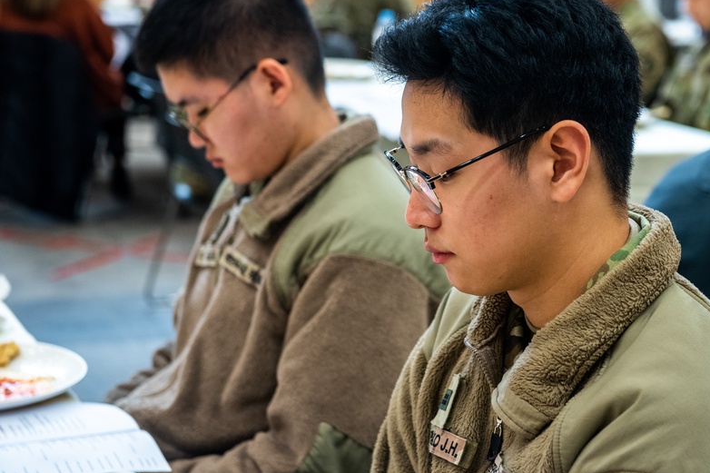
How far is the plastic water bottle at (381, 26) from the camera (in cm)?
503.5
